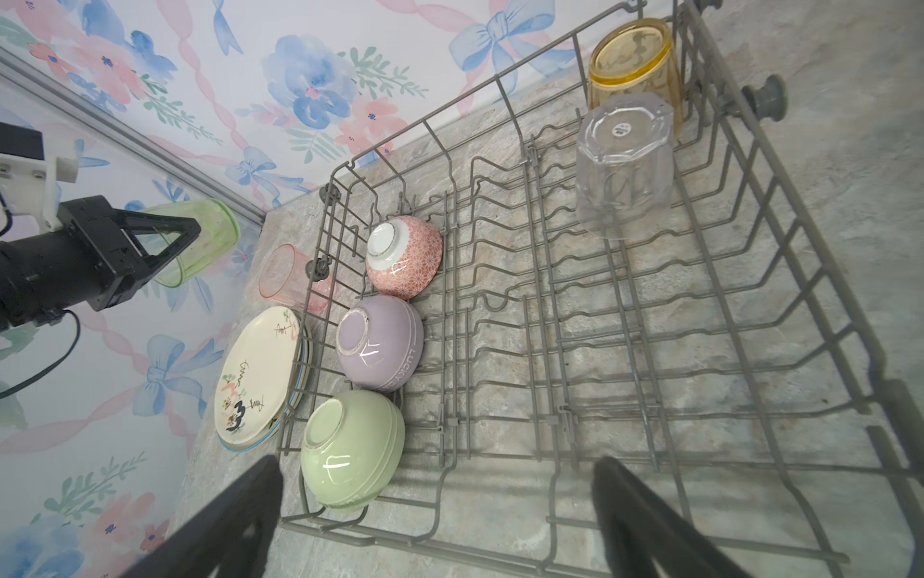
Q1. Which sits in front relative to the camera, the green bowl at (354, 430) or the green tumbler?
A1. The green bowl.

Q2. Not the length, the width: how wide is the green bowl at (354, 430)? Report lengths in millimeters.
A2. 99 mm.

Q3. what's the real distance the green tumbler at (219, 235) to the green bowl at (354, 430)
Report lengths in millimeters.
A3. 272 mm.

